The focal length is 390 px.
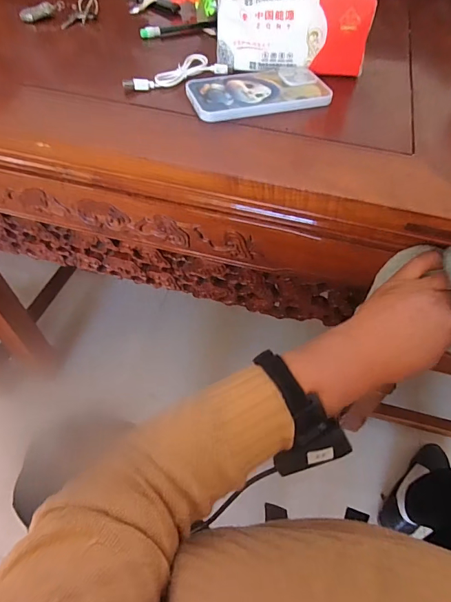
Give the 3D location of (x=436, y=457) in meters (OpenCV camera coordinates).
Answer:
(0.553, 0.409, 0.998)

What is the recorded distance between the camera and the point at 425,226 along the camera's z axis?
33.3 cm

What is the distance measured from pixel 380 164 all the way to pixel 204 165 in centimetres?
16.8

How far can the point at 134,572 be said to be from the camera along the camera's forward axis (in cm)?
23.2

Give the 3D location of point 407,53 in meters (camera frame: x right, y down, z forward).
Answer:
(0.256, -0.350, 0.533)

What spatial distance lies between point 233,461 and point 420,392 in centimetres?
108.9

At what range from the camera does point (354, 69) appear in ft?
1.509

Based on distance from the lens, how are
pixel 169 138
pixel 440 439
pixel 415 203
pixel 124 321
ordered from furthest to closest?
pixel 124 321 → pixel 440 439 → pixel 169 138 → pixel 415 203

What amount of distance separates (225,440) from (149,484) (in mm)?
63

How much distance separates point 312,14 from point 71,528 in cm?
53.1

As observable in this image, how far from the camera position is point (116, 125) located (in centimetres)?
40.7

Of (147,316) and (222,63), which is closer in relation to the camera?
(222,63)

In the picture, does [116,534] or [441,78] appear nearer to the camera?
[116,534]

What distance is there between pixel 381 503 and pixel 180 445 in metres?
0.872

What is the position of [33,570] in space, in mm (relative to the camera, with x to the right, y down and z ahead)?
(-114, 161, 235)

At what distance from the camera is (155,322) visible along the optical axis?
1.278 meters

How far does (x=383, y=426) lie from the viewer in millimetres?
1037

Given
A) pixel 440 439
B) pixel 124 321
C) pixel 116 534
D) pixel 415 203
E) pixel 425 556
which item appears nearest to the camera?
pixel 116 534

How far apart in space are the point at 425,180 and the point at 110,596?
1.299 feet

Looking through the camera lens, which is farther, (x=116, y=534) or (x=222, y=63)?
(x=222, y=63)

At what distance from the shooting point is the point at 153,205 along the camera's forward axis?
430 millimetres

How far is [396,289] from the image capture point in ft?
1.152

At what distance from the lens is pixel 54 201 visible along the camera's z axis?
0.474 metres
